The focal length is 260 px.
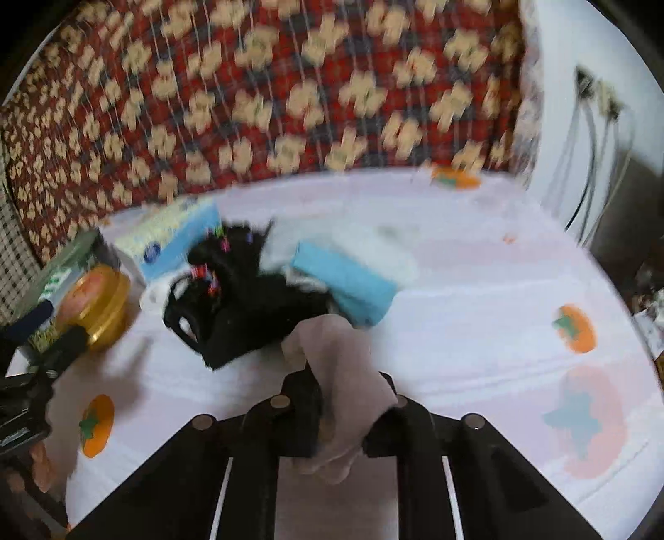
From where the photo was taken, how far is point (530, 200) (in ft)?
0.98

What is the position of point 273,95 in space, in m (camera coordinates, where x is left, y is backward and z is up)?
(0.100, -0.322, 0.310)

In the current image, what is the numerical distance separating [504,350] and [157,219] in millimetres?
382

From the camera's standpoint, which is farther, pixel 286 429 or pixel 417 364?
pixel 417 364

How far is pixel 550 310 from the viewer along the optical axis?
0.16m

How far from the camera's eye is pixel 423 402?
0.13 metres

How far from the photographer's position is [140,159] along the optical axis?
37.2 centimetres

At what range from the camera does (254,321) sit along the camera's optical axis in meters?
0.16

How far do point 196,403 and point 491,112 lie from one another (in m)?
0.55

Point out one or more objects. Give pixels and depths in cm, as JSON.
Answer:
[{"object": "beige stocking", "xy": [340, 352], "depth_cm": 10.1}]

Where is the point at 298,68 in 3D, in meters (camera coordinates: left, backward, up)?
(0.056, -0.285, 0.338)

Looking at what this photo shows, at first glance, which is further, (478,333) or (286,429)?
(478,333)

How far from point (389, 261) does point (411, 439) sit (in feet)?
0.45

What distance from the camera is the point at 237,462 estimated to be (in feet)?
0.17

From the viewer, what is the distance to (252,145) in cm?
39.1

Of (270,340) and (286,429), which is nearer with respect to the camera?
(286,429)

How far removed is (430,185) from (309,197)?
7.40 inches

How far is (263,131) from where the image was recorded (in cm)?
37.1
